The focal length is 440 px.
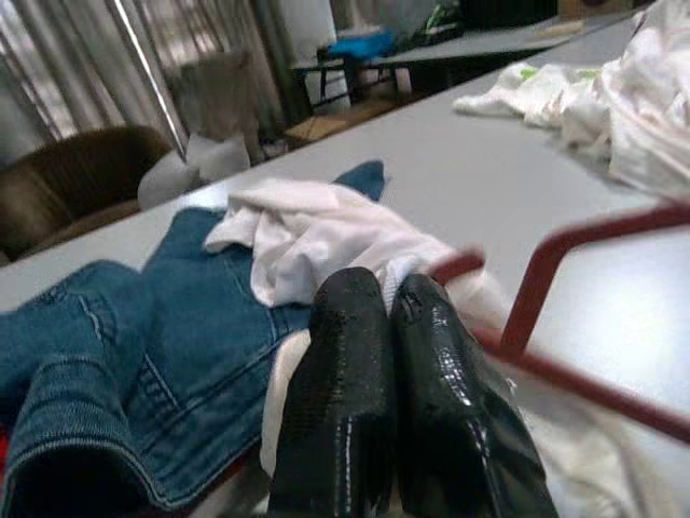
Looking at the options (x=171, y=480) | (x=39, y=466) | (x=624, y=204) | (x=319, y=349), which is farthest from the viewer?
(x=624, y=204)

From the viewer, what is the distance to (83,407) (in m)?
0.149

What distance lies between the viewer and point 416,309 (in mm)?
77

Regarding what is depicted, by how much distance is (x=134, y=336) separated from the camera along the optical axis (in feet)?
0.691

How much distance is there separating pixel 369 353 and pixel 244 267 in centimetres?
30.3

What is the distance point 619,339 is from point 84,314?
27.8cm

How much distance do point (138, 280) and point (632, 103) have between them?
49.8 cm

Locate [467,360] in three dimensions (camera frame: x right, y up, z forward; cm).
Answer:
(1.7, -1.5, 6.4)

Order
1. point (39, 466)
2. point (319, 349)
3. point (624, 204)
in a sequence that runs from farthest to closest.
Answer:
point (624, 204), point (39, 466), point (319, 349)

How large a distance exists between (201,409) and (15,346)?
0.085m

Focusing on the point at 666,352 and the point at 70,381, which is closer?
the point at 70,381

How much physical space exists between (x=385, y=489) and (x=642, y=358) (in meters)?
0.217

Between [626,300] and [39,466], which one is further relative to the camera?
[626,300]

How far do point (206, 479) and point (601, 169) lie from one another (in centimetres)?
41.9

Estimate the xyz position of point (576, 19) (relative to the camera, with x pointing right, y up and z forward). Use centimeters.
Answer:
(55.9, 59.9, 106.7)

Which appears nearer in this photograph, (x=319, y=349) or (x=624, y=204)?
(x=319, y=349)

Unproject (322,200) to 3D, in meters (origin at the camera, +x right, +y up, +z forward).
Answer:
(-0.024, 0.055, 0.388)

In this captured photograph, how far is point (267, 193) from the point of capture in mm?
429

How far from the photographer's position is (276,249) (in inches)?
11.79

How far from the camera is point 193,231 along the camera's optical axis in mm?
420

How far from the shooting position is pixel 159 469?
186mm

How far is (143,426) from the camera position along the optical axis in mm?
193

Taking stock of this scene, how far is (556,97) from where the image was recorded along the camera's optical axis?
1.886 ft
